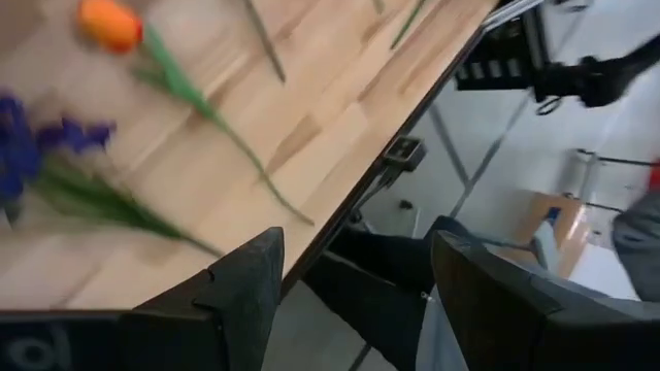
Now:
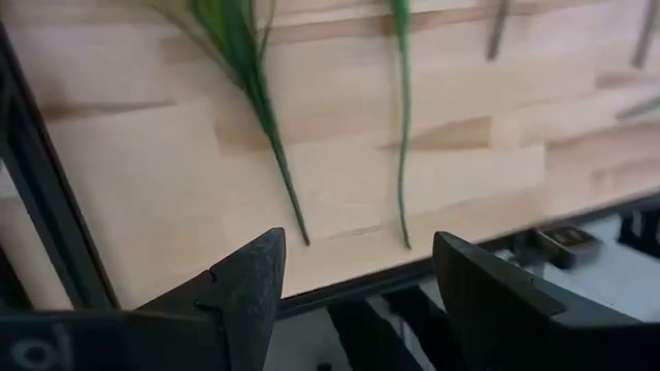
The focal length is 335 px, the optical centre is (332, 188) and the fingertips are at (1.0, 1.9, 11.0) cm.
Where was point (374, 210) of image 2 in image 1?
[276, 221]
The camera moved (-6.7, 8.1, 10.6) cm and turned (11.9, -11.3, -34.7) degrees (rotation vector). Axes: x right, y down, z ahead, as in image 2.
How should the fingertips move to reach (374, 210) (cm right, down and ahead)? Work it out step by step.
Match in image 1: (276, 221)
Lens distortion: small
Corrected for the turn = (276, 221) rotated by (-11.9, 11.3, 34.7) degrees = (308, 269)
Shift in x = 308 - 374 = -66 px
Pixels from centre = 308 - 332 = -24 px
Depth = (focal length * move right - pixels from centre * move ahead) / shift = (335 * (-6.7) - (-24) * 10.6) / (-66) = (-2244.5 - (-254.4)) / (-66) = -1990.1 / (-66) = 30.2 cm
Right of the camera = (x - centre x) * depth / focal length = (374 - 332) * 30.2 / 335 = 3.8 cm
Down from the camera = (y - centre y) * depth / focal length = (210 - 188) * 30.2 / 335 = 2.0 cm
Offset = (right, down, depth) - fingertips = (3.8, 2.0, 30.2) - (1.0, 1.9, 11.0) = (2.8, 0.1, 19.2) cm
Would closing now pinch that exact spot? no
